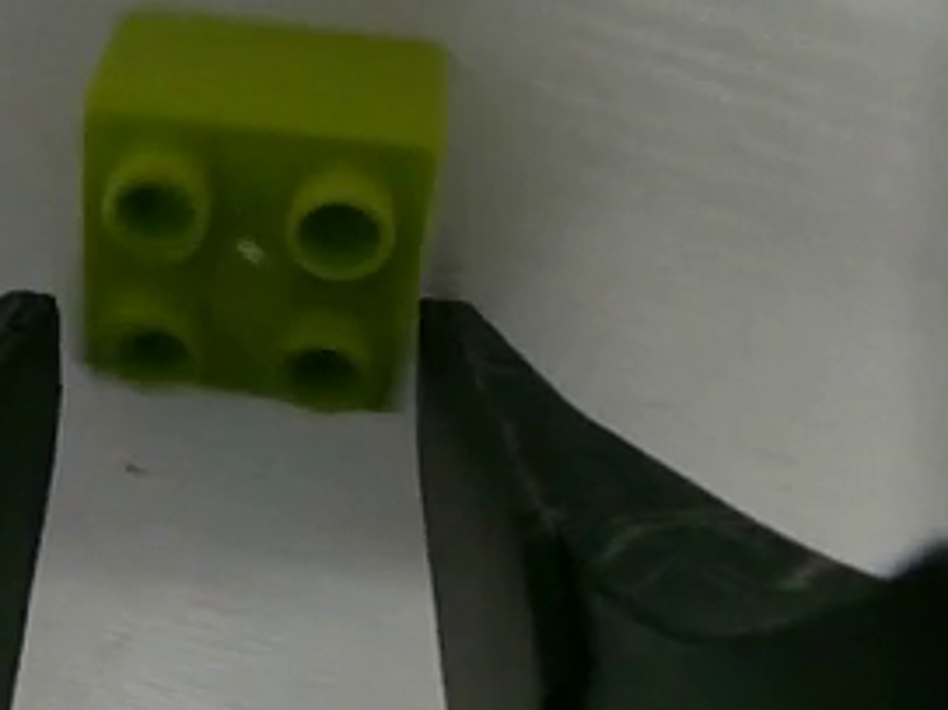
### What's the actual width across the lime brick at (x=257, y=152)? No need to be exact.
3 cm

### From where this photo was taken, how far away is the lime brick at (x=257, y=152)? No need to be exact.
12 cm

